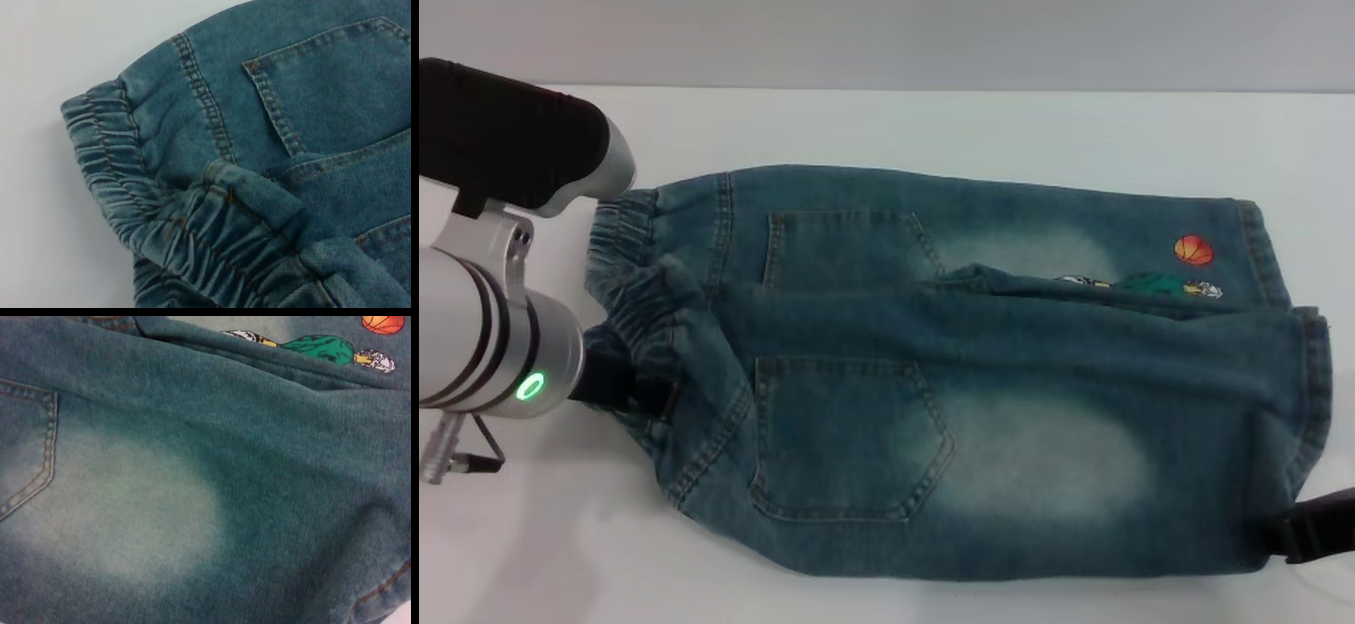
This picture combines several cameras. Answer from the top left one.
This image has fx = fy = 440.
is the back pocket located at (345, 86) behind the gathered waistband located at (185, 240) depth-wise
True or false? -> True
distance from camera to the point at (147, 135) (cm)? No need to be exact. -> 29 cm
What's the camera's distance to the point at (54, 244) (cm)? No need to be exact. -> 27 cm
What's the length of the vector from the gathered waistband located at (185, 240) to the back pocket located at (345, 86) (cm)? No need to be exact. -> 16 cm
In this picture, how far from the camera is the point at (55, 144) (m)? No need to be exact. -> 0.30 m
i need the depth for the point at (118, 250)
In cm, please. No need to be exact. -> 26 cm
